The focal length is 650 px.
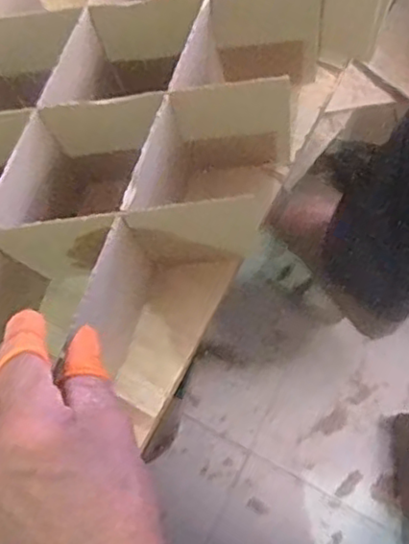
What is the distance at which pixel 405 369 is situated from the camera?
0.808 metres

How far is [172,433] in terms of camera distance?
0.698 meters

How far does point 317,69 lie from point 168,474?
477mm

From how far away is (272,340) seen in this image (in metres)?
0.822

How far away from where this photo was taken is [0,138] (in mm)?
485

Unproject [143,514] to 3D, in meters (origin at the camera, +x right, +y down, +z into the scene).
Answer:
(-0.024, 0.098, 0.298)

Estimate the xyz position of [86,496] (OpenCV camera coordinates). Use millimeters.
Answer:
(-46, 87, 289)

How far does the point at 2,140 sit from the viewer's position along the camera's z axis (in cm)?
48.6

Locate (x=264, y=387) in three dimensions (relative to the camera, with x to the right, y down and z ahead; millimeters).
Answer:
(75, 131, 811)

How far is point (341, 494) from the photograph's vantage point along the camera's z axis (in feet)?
2.530

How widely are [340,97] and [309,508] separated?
456 millimetres

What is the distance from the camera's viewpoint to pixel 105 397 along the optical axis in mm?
327

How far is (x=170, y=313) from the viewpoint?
494mm

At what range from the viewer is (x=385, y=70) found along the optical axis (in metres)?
0.625
